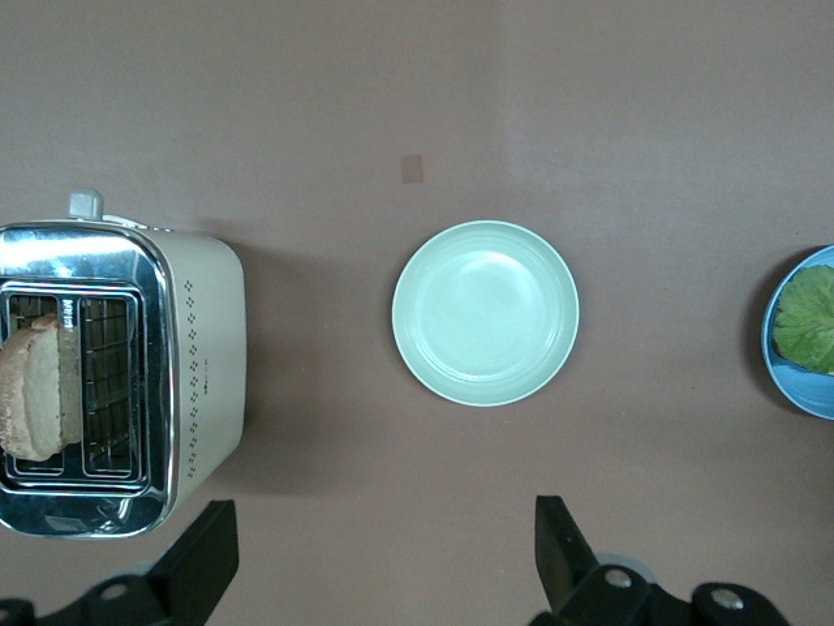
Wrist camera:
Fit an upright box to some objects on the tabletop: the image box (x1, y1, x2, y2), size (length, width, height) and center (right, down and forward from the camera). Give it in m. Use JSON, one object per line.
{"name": "light green plate", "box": [392, 220, 580, 407], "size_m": [0.196, 0.194, 0.019], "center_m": [0.074, 0.001, 0.551]}

